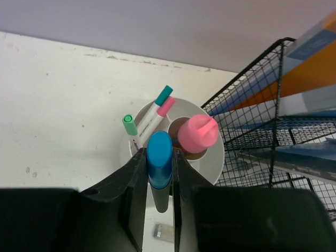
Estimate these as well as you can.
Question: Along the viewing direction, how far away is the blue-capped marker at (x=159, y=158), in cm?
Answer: It's about 12.7 centimeters away.

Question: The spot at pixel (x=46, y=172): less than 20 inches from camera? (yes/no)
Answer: yes

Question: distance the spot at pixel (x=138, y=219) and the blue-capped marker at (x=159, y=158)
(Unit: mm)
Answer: Roughly 46 millimeters.

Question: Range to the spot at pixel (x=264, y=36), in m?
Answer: The camera is 0.444 meters from the spot at pixel (x=264, y=36).

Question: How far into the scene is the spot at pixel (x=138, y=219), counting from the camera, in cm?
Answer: About 8.6 centimeters from the camera.

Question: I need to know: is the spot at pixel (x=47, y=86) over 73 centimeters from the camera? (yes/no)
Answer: no

